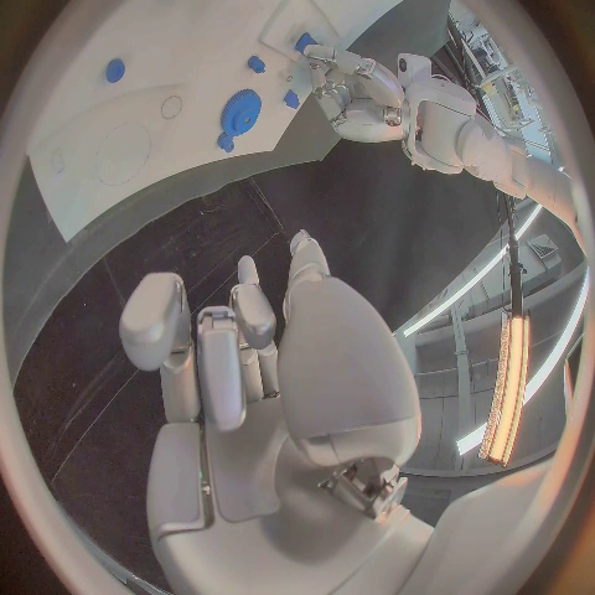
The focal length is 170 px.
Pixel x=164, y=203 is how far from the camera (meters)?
approx. 0.200 meters
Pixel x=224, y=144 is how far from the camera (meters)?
approx. 0.189 meters
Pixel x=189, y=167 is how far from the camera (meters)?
approx. 0.188 meters
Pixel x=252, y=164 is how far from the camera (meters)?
approx. 0.310 meters
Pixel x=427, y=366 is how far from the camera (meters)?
approx. 2.211 meters
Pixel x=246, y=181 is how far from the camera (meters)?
approx. 0.801 meters
